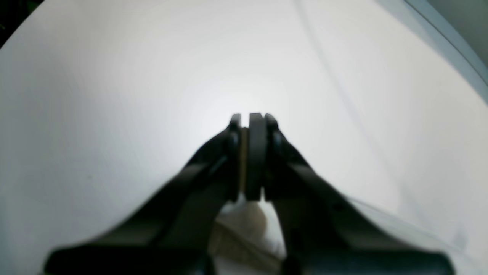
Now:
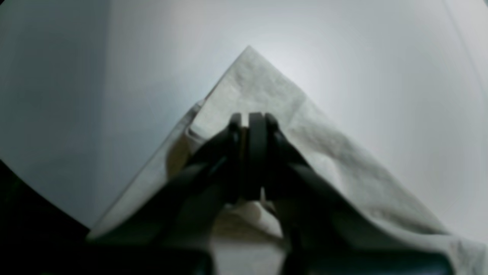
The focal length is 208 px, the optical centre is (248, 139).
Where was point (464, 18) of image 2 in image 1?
[363, 112]
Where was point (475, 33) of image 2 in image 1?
[376, 125]
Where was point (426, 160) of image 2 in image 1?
out of view
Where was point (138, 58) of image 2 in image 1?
out of view
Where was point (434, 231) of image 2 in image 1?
out of view
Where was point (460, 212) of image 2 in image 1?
out of view
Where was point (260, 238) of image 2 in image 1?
out of view
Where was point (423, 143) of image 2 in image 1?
out of view
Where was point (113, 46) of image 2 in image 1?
out of view
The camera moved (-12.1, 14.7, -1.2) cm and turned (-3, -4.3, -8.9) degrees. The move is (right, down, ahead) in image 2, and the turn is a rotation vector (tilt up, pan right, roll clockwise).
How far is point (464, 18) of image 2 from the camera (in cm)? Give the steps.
Match in image 1: (363, 112)
Lens distortion: too large to triangulate
Depth by eye ~ 28.7 cm
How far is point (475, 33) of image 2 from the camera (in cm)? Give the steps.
Match in image 1: (376, 125)
Lens distortion: too large to triangulate
Depth by eye ~ 28.8 cm
